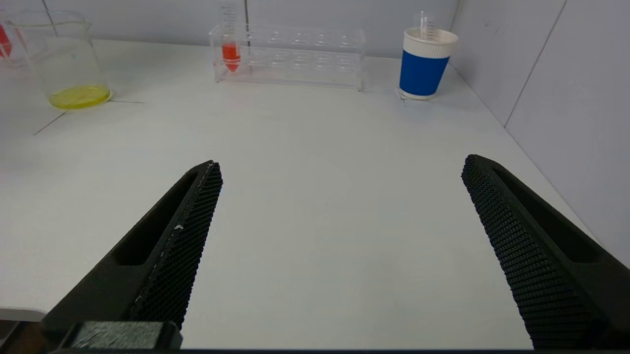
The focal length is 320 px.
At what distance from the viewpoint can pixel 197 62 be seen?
0.578 metres

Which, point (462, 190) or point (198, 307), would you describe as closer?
point (198, 307)

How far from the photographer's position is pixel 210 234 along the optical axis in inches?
10.65

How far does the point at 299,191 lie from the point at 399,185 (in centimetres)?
10.6

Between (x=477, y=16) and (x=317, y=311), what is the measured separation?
1.836 feet

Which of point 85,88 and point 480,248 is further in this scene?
point 85,88

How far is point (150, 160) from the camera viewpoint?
1.142 ft

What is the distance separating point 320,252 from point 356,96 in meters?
0.310

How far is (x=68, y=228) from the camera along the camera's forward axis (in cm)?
26.9

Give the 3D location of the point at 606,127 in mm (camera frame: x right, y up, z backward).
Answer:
(266, 49, -292)

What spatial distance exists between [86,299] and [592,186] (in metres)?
0.392

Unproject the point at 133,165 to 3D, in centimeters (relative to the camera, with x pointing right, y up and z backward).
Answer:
(-19.5, 1.6, -33.9)

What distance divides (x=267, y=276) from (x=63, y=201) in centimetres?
21.0

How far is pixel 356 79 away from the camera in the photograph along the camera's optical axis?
0.532 m

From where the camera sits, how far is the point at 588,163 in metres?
0.308

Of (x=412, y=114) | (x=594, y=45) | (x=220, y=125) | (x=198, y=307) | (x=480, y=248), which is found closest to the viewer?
(x=198, y=307)

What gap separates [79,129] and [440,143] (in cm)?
44.7

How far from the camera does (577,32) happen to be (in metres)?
0.331

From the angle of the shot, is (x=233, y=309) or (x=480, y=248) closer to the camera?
(x=233, y=309)

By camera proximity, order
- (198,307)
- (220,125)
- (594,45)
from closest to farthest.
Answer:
(198,307) < (594,45) < (220,125)

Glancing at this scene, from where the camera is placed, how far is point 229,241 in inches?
10.58

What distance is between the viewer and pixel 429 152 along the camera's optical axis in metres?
0.390

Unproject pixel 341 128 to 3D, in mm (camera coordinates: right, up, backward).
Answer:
(32, 69, -422)
